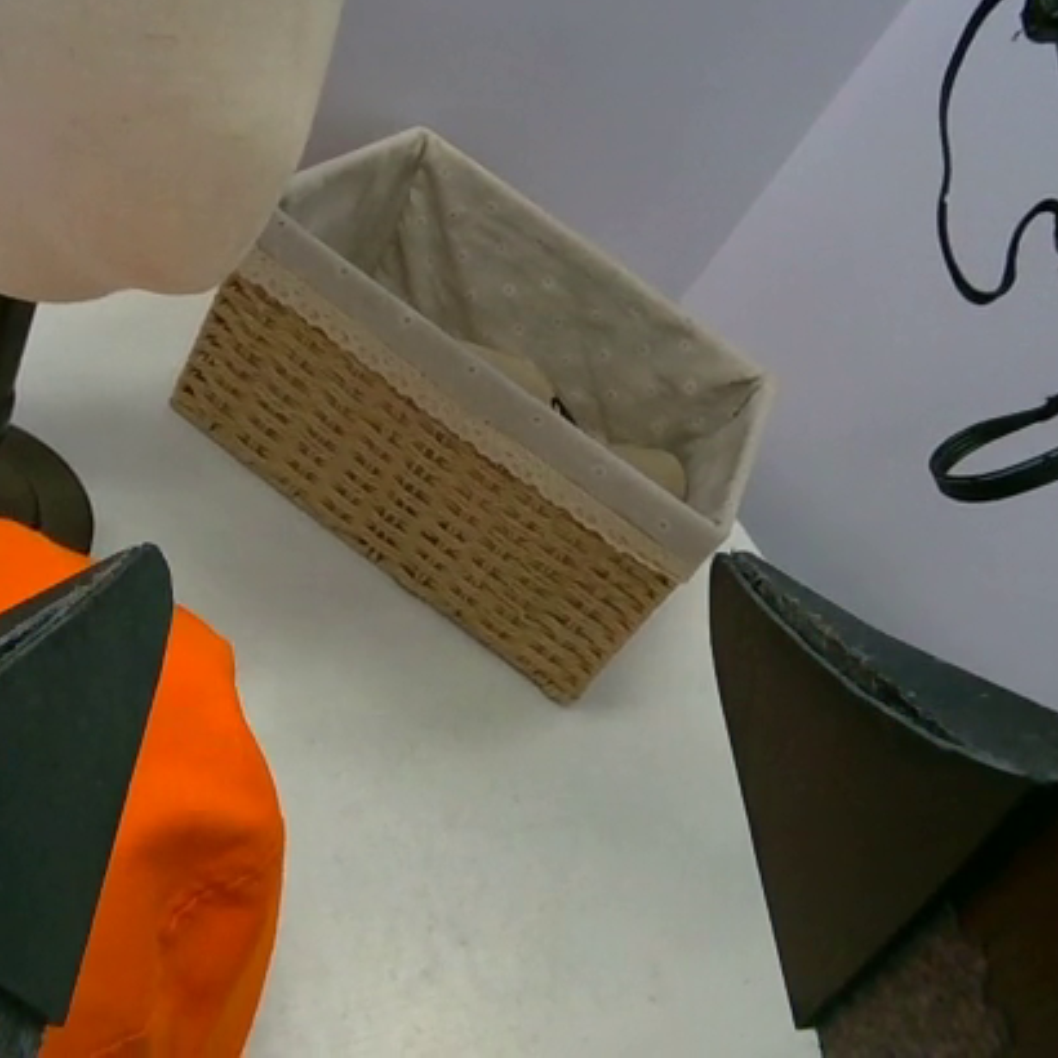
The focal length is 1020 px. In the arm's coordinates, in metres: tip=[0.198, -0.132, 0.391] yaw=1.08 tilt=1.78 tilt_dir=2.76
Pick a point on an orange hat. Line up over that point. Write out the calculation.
Orange hat: pixel (181, 943)
Going straight down, the gripper lands at: (126, 999)
Error right in the picture ≈ 0.013 m
Error up in the picture ≈ 0.024 m
Picture right, in the arm's axes = (cos(yaw), sin(yaw)) = (cos(1.08), sin(1.08)) = (0.471, 0.882)
Picture up, in the arm's axes = (-sin(yaw), cos(yaw)) = (-0.882, 0.471)
Move = error right × picture right + error up × picture up = 0.013 × (0.471, 0.882) + 0.024 × (-0.882, 0.471) = (-0.015, 0.023) m
New position = tip + move = (0.198, -0.132) + (-0.015, 0.023) = (0.183, -0.109) m
Distance to move = √((-0.015)² + 0.023²) = 0.027 m
Already lined up (within 0.02 m)? 0.027 ≥ 0.02, so no
